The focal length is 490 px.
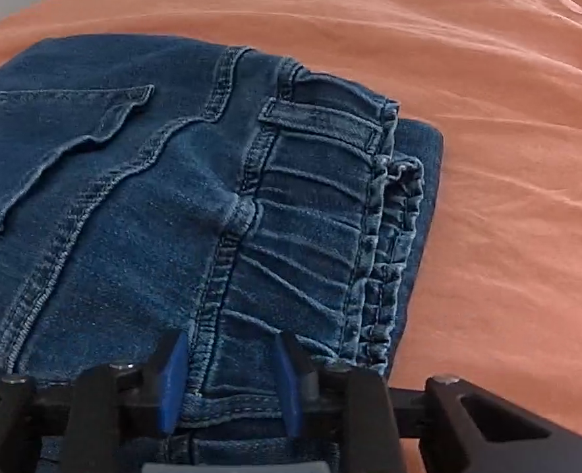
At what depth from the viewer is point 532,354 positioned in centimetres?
16.8

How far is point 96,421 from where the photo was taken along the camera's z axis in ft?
0.23

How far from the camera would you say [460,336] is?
178 millimetres

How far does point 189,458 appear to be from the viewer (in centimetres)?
12.3

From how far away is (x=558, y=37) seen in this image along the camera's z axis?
13.74 inches

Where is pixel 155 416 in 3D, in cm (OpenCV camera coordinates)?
(-2.4, 3.3, 8.2)

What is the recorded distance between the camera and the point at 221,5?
0.43 metres

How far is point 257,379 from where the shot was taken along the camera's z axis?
13.9cm

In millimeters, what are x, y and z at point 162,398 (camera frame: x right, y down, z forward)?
(-23, 30, 85)

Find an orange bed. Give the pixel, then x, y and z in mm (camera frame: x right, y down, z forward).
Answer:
[571, 127], at (175, -65, 262)

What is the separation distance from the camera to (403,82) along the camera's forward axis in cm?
29.8

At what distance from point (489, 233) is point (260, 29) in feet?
0.82

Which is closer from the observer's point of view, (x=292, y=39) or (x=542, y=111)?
(x=542, y=111)

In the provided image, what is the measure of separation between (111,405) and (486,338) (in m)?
0.15

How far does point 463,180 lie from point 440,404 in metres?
0.18

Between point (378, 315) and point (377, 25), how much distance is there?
10.85 inches

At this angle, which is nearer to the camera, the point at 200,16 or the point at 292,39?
the point at 292,39

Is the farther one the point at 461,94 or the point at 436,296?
the point at 461,94
